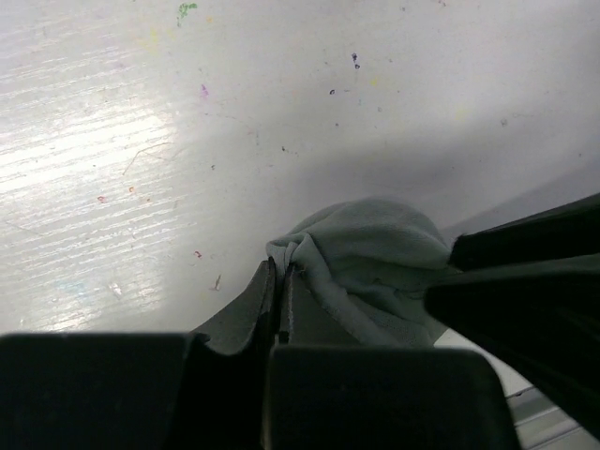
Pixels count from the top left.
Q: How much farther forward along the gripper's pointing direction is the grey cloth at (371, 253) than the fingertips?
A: About 0.01 meters.
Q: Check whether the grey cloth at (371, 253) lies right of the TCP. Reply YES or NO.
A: YES
